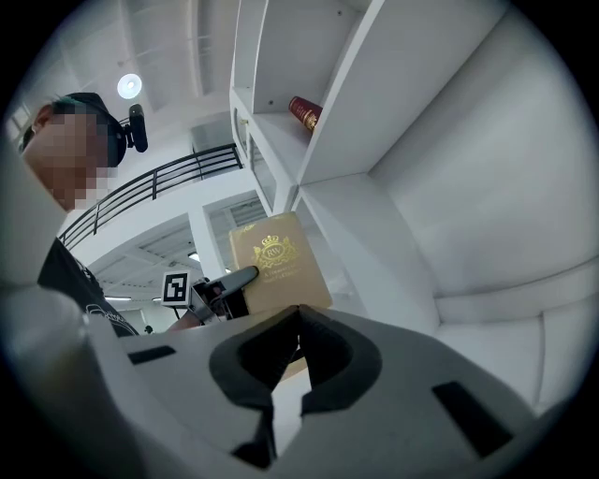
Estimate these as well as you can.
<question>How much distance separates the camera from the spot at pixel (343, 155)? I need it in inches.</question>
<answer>9.8 inches.</answer>
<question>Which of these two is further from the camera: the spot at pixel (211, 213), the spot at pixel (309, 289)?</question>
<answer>The farther one is the spot at pixel (211, 213).</answer>
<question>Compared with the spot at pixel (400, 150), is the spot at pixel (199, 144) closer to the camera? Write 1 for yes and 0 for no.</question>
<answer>0</answer>
